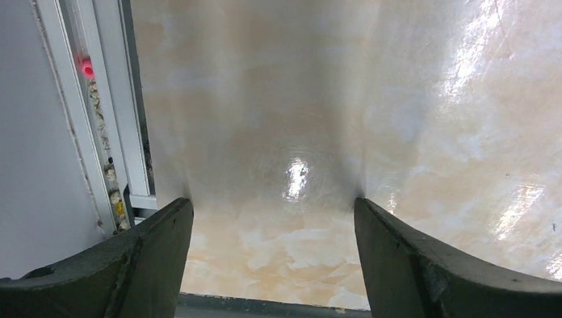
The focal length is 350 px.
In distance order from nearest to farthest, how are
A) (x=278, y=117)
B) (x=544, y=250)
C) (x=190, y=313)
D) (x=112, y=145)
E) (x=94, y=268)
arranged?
(x=94, y=268) → (x=278, y=117) → (x=544, y=250) → (x=112, y=145) → (x=190, y=313)

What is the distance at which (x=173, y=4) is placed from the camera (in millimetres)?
102

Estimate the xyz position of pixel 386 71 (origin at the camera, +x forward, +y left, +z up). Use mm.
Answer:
(113, -34, 28)

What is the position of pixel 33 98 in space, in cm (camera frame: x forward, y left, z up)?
(15.8, 11.6, 2.8)

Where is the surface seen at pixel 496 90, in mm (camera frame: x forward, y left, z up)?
(116, -70, 22)

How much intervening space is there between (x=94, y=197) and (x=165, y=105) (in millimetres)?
134

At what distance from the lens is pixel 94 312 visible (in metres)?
0.07

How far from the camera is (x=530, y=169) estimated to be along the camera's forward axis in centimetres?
13.5

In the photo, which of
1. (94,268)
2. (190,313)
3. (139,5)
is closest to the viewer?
(94,268)

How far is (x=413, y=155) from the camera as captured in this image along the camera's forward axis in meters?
0.13

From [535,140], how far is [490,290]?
9.4cm

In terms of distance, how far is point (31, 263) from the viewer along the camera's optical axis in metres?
0.17

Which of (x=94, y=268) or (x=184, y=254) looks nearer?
(x=94, y=268)

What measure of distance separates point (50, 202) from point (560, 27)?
0.23 m

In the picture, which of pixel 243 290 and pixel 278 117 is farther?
pixel 243 290

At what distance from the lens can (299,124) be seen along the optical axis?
127 millimetres

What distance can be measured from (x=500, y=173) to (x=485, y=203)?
17 millimetres

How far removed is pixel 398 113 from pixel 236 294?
0.443 feet

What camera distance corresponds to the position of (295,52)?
0.11 meters

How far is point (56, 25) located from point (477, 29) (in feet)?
0.56

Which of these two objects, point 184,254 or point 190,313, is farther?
point 190,313

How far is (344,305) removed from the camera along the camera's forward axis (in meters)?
0.20

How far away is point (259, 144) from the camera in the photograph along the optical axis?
0.13m
